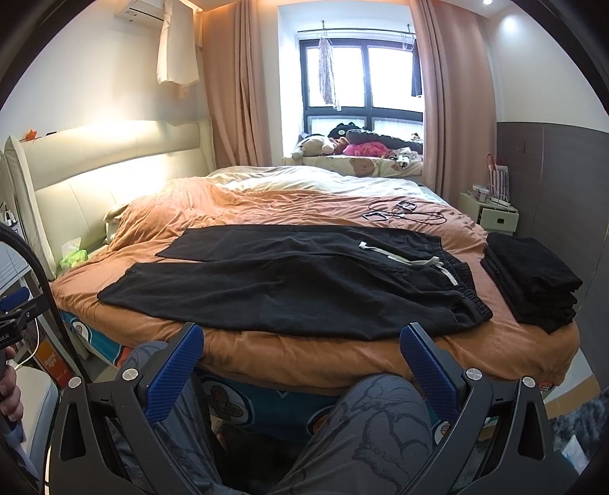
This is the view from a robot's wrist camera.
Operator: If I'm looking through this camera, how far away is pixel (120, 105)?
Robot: 85.7 centimeters
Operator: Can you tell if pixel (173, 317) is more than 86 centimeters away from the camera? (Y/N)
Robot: N
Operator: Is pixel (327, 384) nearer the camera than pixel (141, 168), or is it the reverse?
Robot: pixel (327, 384)
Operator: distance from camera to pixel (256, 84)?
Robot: 125.4 centimeters
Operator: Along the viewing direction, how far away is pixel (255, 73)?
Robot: 120.6 centimeters
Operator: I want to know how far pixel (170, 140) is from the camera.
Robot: 133.9 centimeters
